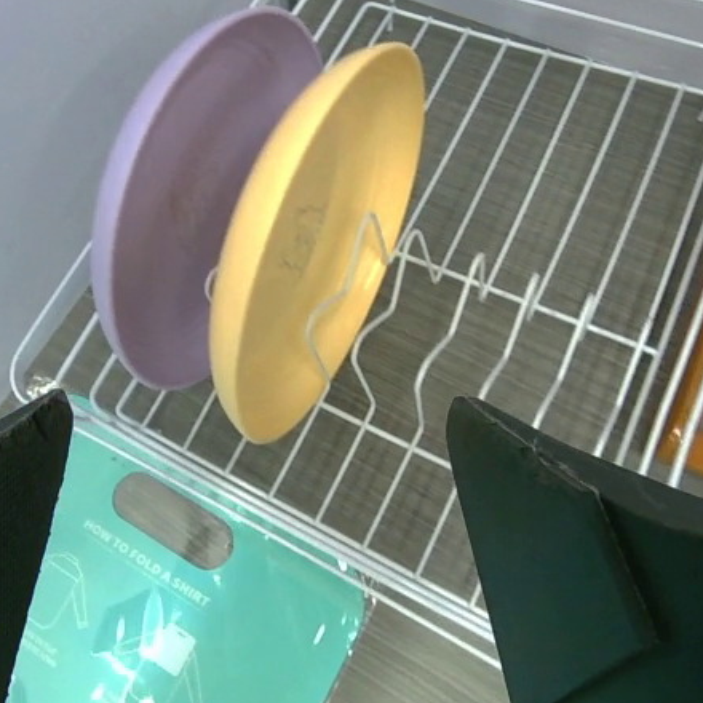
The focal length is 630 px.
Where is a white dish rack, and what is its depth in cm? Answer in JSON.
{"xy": [507, 277], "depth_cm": 39.9}
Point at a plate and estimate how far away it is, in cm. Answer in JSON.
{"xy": [339, 157], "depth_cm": 31.1}
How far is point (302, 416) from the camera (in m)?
0.36
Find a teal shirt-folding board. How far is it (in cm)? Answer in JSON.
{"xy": [158, 617], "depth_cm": 36.1}
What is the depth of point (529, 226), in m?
0.41
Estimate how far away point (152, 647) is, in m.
0.36
